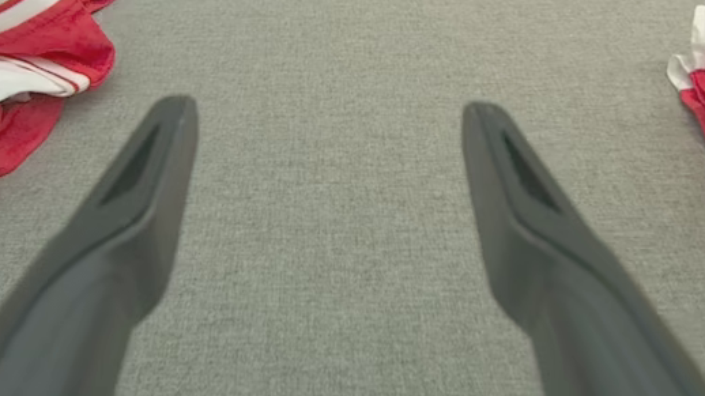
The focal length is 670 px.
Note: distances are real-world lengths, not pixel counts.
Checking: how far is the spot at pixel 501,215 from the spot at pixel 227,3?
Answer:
34.0 cm
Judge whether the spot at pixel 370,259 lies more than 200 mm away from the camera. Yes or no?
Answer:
Yes
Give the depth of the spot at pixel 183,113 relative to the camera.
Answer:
9.7 cm
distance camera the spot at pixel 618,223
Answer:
26.5 cm
